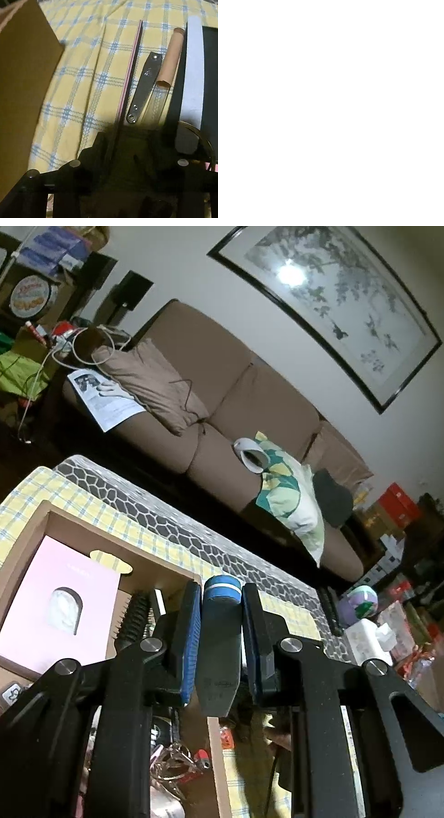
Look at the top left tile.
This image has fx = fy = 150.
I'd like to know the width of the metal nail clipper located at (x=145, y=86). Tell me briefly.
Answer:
Roughly 1.5 cm.
